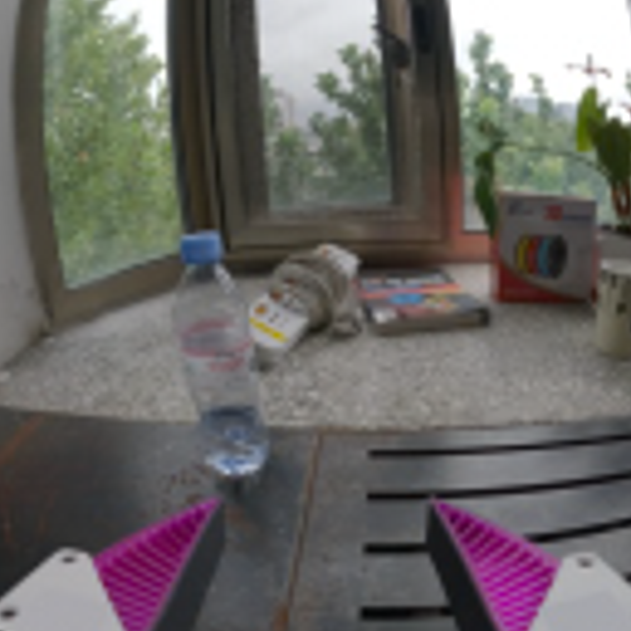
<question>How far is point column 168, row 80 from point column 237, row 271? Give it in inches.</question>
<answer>21.8 in</answer>
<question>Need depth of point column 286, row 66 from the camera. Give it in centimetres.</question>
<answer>96.2 cm</answer>
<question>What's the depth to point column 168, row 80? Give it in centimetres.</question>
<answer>94.3 cm</answer>
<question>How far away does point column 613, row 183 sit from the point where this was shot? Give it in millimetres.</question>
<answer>654 mm</answer>
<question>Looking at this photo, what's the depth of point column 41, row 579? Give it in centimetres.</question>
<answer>7.7 cm</answer>
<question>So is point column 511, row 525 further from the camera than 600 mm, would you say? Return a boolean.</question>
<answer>False</answer>
